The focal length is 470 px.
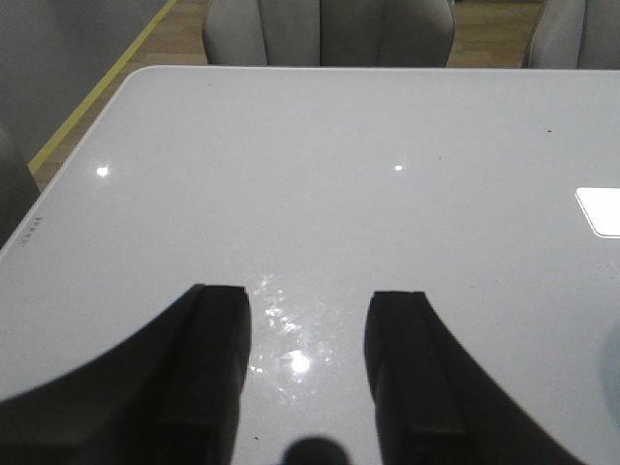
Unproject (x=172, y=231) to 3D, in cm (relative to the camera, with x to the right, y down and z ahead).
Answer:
(-14.7, 2.1, 50.8)

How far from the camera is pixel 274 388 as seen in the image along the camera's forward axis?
374 mm

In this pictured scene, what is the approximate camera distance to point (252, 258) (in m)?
0.48

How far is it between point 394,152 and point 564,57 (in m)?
0.48

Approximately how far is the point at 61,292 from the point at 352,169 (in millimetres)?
339

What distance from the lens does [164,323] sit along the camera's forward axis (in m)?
0.09

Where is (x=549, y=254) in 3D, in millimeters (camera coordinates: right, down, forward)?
(235, 43, 472)

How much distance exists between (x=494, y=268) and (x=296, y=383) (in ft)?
0.72

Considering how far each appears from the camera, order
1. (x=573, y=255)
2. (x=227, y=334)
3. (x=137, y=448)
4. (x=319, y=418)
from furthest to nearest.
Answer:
1. (x=573, y=255)
2. (x=319, y=418)
3. (x=227, y=334)
4. (x=137, y=448)

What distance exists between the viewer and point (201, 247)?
0.49m

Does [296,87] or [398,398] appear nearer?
[398,398]

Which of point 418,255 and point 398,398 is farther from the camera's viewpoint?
point 418,255

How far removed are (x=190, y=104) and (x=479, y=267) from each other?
0.47 metres

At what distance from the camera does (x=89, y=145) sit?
62.9cm

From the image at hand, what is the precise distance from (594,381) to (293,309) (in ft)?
0.81

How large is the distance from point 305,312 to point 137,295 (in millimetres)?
159

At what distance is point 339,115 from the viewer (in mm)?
674

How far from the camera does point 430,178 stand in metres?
0.56

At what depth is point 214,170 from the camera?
587mm

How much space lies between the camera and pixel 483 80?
2.417ft

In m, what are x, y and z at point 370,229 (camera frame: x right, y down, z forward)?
(0.063, 0.019, 0.504)

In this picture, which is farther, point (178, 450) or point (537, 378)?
point (537, 378)

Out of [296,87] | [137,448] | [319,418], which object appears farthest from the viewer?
[296,87]
